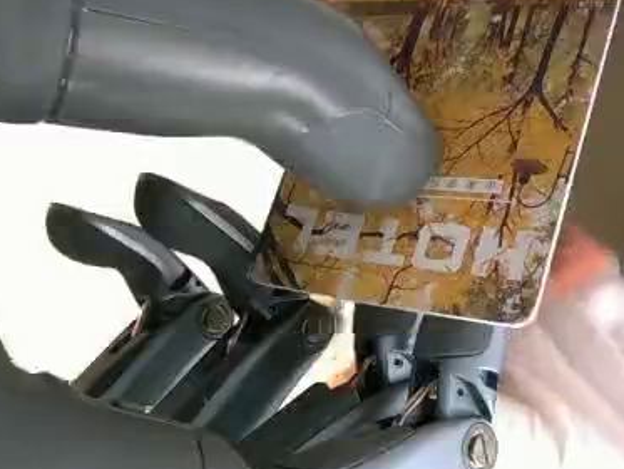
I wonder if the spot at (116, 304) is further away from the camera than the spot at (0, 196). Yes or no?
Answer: yes
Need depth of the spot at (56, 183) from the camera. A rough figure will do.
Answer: 399 millimeters
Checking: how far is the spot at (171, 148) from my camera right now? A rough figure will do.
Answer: 425 millimeters
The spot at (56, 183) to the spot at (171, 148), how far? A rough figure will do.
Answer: 63 millimeters
